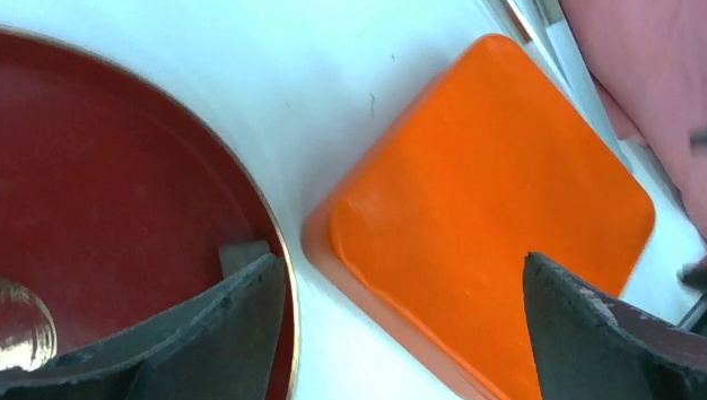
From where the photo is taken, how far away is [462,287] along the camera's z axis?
0.27 metres

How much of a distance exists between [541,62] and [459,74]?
122 mm

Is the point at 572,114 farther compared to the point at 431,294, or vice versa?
the point at 572,114

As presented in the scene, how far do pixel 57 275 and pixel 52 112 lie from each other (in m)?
0.08

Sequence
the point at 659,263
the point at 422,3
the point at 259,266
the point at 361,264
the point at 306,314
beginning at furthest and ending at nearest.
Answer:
1. the point at 659,263
2. the point at 422,3
3. the point at 306,314
4. the point at 361,264
5. the point at 259,266

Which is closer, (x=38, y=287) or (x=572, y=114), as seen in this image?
(x=38, y=287)

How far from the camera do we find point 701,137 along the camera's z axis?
0.23m

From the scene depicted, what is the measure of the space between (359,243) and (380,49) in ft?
0.51

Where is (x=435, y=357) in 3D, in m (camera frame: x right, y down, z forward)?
(0.049, 0.093, 0.283)

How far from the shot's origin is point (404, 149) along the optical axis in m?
0.27

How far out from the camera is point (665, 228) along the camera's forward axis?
1.392 feet

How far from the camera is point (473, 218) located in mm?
281

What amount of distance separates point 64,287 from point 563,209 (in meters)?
0.28

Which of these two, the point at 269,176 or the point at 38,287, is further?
the point at 269,176

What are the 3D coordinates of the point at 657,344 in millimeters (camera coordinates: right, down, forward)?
(50, 24, 74)

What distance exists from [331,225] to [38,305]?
14.7 centimetres

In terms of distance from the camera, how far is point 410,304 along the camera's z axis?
0.852 ft

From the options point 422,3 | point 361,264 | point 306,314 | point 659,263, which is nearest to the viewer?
point 361,264

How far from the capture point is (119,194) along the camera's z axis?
0.897 ft

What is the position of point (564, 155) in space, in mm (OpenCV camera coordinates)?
(139, -29, 308)

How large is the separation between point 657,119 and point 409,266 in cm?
28.7

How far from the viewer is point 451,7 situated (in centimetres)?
36.7

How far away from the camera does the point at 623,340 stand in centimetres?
7.7
